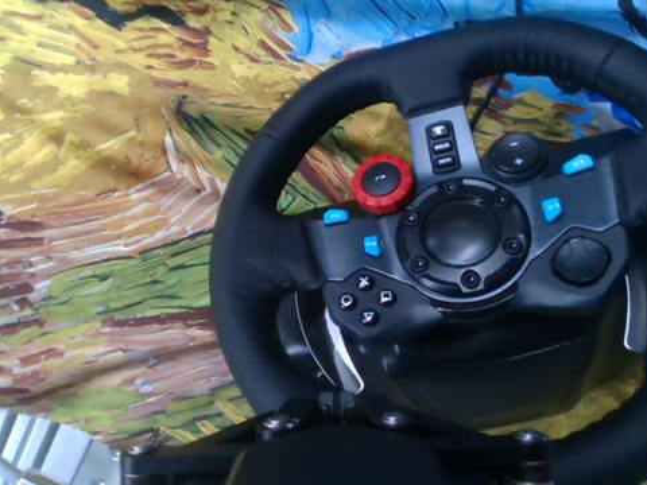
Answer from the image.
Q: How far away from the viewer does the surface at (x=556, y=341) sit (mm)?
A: Roughly 343mm.
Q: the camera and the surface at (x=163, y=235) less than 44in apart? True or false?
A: True.
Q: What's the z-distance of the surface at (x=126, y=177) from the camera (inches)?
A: Roughly 20in.
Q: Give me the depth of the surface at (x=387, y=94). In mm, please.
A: Roughly 358mm.
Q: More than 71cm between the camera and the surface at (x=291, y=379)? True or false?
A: False.
